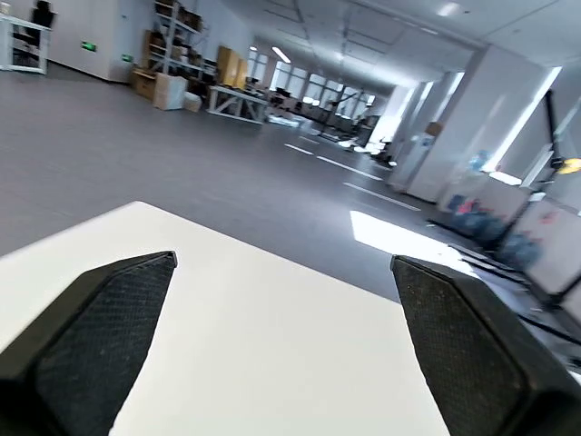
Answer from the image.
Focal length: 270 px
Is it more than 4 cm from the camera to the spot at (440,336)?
yep
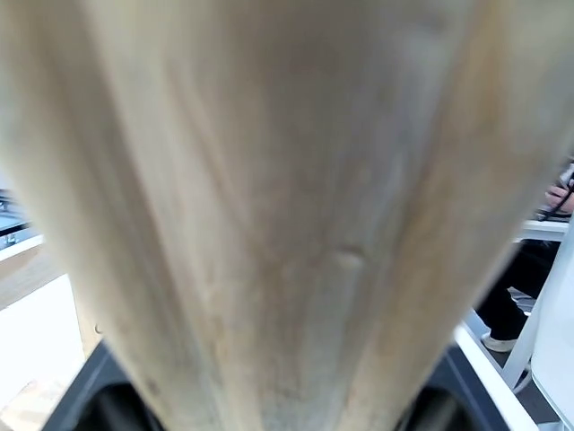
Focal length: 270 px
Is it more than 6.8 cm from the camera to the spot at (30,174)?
nope
